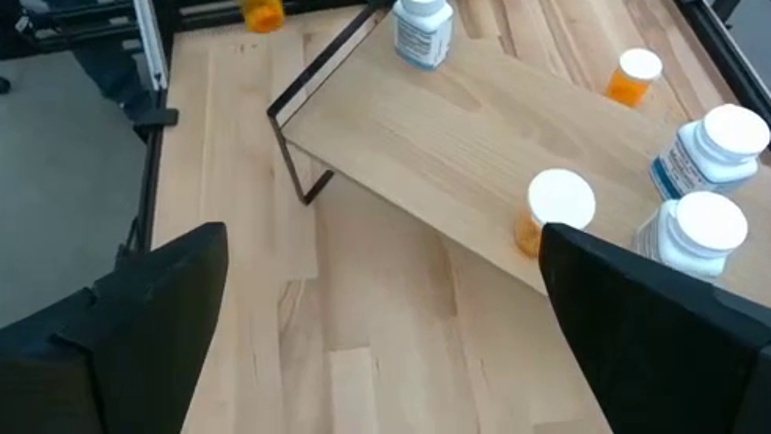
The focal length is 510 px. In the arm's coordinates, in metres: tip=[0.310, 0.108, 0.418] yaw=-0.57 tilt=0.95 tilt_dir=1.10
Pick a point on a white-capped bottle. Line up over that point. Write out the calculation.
White-capped bottle: pixel (693, 231)
Where the gripper would land: (415, 427)
Offset right in the image ≈ 0.180 m
Offset up in the image ≈ 0.086 m
Image right, in the arm's axes = (cos(yaw), sin(yaw)) = (cos(-0.57), sin(-0.57)) = (0.842, -0.540)
Image up, in the arm's axes = (-sin(yaw), cos(yaw)) = (0.540, 0.842)
Move = offset right · image right + offset up · image up = 0.180 · (0.842, -0.540) + 0.086 · (0.540, 0.842) = (0.198, -0.025) m
Goal = tip + move = (0.310, 0.108) + (0.198, -0.025) = (0.508, 0.083) m
Length of the move = √(0.198² + (-0.025)²) = 0.200 m
Lined up before moving (within 0.02 m)? 0.200 ≥ 0.02, so no
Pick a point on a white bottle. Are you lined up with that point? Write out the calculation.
White bottle: pixel (424, 11)
Where the gripper would land: (415, 427)
Offset right in the image ≈ 0.034 m
Offset up in the image ≈ 0.303 m
Image right, in the arm's axes = (cos(yaw), sin(yaw)) = (cos(-0.57), sin(-0.57)) = (0.842, -0.540)
Image up, in the arm's axes = (-sin(yaw), cos(yaw)) = (0.540, 0.842)
Move = offset right · image right + offset up · image up = 0.034 · (0.842, -0.540) + 0.303 · (0.540, 0.842) = (0.192, 0.237) m
Goal = tip + move = (0.310, 0.108) + (0.192, 0.237) = (0.502, 0.345) m
Length of the move = √(0.192² + 0.237²) = 0.305 m
Lined up (within 0.02 m)? 0.305 ≥ 0.02, so no
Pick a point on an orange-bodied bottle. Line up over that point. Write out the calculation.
Orange-bodied bottle: pixel (263, 14)
Where the gripper would land: (415, 427)
Offset right in the image ≈ -0.120 m
Offset up in the image ≈ 0.340 m
Image right, in the arm's axes = (cos(yaw), sin(yaw)) = (cos(-0.57), sin(-0.57)) = (0.842, -0.540)
Image up, in the arm's axes = (-sin(yaw), cos(yaw)) = (0.540, 0.842)
Move = offset right · image right + offset up · image up = -0.120 · (0.842, -0.540) + 0.340 · (0.540, 0.842) = (0.083, 0.351) m
Goal = tip + move = (0.310, 0.108) + (0.083, 0.351) = (0.393, 0.459) m
Length of the move = √(0.083² + 0.351²) = 0.361 m
Lined up before moving (within 0.02 m)? 0.361 ≥ 0.02, so no
